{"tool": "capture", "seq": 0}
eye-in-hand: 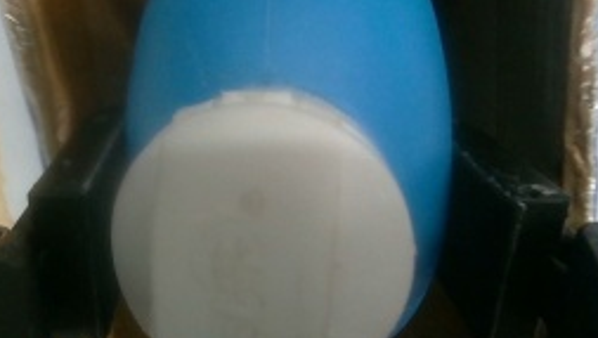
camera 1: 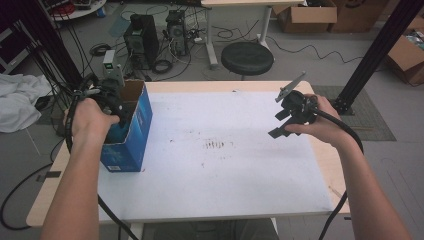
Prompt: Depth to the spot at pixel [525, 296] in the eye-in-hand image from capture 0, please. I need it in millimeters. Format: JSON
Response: {"result_mm": 83}

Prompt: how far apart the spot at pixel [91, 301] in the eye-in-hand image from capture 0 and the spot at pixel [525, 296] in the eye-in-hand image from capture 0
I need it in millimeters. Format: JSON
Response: {"result_mm": 65}

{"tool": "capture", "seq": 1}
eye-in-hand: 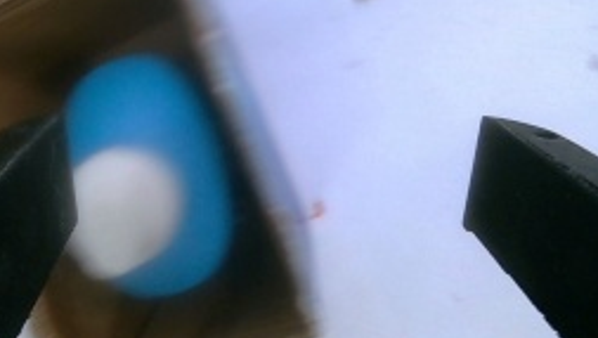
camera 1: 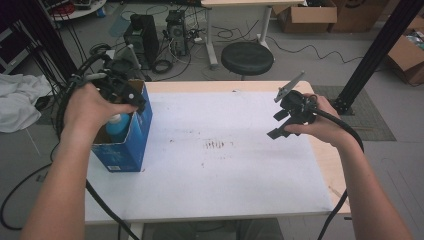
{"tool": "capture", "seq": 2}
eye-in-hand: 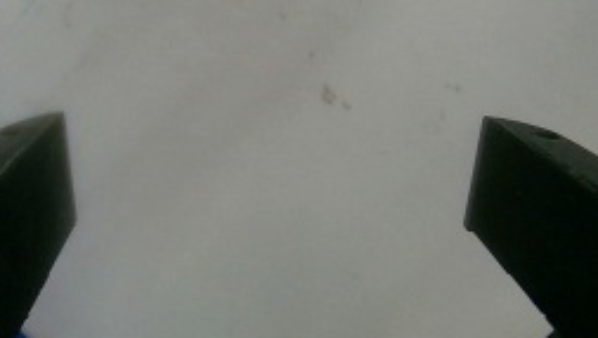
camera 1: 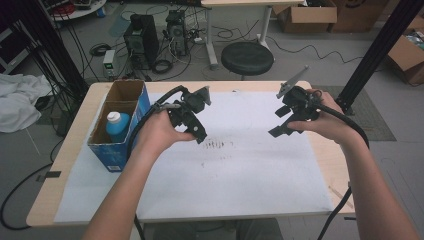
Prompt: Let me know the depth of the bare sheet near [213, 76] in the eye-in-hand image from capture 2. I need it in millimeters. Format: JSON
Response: {"result_mm": 239}

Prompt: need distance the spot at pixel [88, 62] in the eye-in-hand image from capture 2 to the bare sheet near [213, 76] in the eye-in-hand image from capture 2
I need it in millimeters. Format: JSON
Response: {"result_mm": 61}

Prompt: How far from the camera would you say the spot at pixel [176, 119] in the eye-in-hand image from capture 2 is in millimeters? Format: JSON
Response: {"result_mm": 241}

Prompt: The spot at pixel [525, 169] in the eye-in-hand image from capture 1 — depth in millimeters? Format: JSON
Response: {"result_mm": 93}

